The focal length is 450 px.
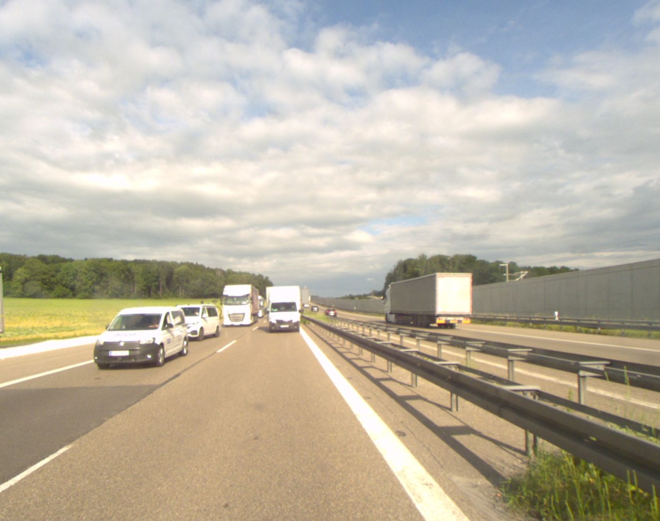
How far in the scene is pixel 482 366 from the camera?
12.4 m

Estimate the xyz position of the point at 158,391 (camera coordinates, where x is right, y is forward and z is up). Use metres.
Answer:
(-3.68, 8.86, -2.76)

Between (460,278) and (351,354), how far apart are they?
55.8ft

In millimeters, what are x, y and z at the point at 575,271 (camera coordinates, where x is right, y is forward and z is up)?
(20451, 40624, -1216)

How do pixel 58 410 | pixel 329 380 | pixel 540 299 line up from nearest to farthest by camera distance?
pixel 58 410, pixel 329 380, pixel 540 299

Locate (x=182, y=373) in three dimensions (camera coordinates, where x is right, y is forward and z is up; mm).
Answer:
(-4013, 11331, -3039)

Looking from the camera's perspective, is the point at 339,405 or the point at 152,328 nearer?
the point at 339,405

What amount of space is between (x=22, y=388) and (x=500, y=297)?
50.3 metres

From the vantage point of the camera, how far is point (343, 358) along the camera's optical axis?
1404cm

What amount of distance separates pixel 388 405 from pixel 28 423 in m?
5.79

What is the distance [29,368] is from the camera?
12.9m

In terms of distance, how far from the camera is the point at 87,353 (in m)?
17.5

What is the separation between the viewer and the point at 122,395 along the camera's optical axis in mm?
8465

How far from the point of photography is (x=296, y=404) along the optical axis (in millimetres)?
7514

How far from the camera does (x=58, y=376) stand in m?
11.3

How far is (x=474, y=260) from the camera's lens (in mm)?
30625

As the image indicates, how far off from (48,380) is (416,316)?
105ft

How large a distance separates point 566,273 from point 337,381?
3781cm

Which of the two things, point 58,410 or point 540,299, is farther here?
point 540,299

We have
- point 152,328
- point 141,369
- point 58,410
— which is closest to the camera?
point 58,410

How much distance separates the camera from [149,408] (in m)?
7.23

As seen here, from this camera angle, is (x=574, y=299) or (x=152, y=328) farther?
(x=574, y=299)

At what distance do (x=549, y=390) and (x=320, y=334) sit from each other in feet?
58.1
